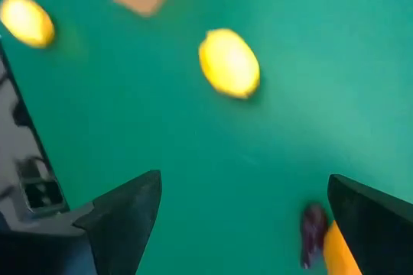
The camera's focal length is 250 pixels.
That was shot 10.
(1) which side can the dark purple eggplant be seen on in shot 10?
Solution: Right.
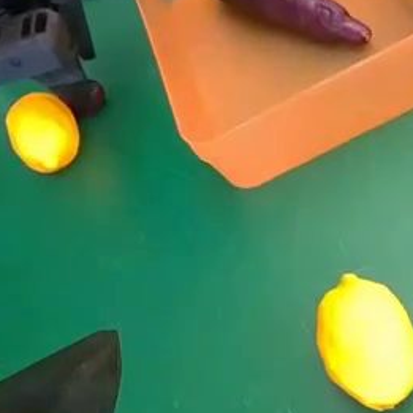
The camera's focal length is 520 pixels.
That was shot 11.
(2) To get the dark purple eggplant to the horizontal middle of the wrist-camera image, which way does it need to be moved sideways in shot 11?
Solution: Left.
